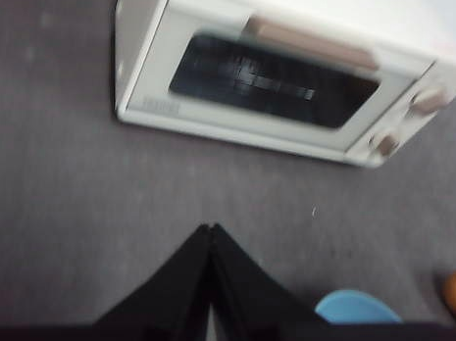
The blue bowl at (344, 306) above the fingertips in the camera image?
no

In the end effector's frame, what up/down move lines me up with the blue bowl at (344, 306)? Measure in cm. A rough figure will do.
21 down

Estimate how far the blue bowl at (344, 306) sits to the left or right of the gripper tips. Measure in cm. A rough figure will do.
12 to the right

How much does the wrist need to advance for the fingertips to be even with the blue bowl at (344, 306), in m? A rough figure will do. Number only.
0.23

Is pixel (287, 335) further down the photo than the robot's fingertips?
yes

